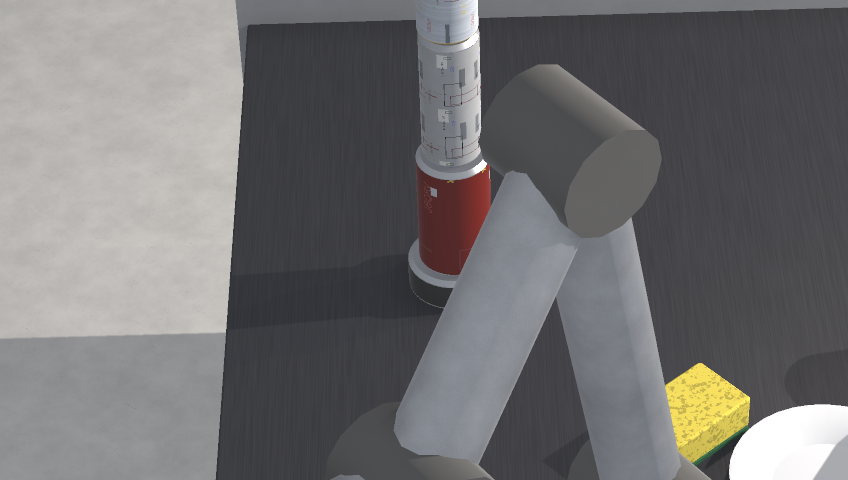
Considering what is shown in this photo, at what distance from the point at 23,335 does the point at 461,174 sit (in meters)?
1.31

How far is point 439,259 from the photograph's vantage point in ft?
7.79

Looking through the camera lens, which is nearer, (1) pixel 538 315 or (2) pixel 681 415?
(1) pixel 538 315

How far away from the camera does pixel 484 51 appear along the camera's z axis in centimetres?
269.8

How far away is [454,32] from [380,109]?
1.397 ft

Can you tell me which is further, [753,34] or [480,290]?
[753,34]

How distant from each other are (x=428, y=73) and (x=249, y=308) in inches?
12.27

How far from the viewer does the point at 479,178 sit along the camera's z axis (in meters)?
2.32

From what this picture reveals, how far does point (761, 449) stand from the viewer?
88.48 inches

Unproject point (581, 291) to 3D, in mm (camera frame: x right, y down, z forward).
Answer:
(111, 36, 1847)

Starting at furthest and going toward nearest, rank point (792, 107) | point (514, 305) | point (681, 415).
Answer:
1. point (792, 107)
2. point (681, 415)
3. point (514, 305)

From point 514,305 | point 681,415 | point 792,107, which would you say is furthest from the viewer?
point 792,107

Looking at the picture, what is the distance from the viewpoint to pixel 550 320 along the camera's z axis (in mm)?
2392

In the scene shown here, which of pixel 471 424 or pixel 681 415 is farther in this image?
pixel 681 415

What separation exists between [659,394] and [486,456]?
337 mm

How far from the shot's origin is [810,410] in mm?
2276

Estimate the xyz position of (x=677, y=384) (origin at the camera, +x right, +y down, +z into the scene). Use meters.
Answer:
(0.219, 0.125, 2.269)

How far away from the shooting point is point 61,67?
391.0cm

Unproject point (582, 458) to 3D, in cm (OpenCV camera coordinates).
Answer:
(12.5, 17.2, 207.1)

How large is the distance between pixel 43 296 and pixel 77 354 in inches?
5.03

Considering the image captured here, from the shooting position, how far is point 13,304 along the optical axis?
138.60 inches

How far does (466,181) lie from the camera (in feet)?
7.59

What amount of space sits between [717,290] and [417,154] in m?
0.31
